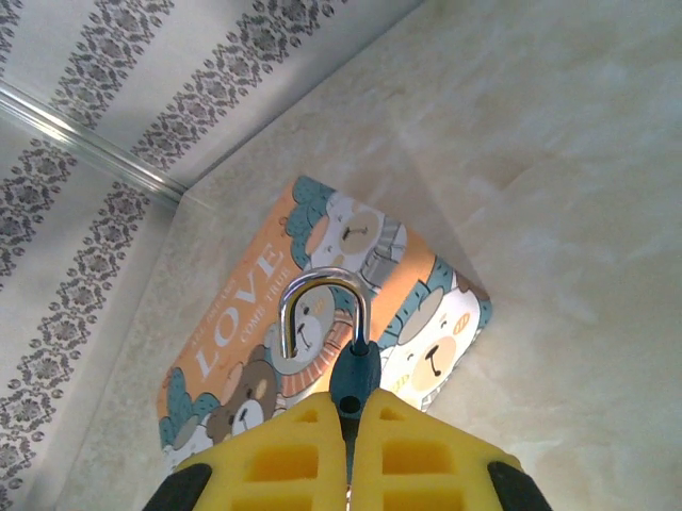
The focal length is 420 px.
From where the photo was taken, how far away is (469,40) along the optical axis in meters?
0.32

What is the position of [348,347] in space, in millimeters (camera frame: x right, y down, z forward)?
(2, 22, 104)

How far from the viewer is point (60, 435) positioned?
61.0 centimetres

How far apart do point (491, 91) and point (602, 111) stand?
8.3 cm

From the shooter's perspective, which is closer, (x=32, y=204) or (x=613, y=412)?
(x=613, y=412)

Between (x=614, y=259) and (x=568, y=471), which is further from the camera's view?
(x=614, y=259)

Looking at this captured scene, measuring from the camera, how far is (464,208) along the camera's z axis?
0.817 feet

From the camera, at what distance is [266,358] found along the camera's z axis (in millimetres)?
196

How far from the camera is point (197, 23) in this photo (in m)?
0.52

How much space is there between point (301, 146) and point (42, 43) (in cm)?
42.5

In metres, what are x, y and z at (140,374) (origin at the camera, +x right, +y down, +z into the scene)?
(-0.252, 0.143, 0.521)

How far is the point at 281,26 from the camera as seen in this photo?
0.50 m

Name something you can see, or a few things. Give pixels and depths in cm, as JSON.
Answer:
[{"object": "padlock", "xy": [356, 373], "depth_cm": 9.5}]

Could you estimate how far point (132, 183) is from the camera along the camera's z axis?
30.53 inches

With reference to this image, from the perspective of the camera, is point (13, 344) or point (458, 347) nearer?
point (458, 347)

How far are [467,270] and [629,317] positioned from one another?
0.08 meters

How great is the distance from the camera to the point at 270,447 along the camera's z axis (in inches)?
2.78

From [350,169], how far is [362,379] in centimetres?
29.2
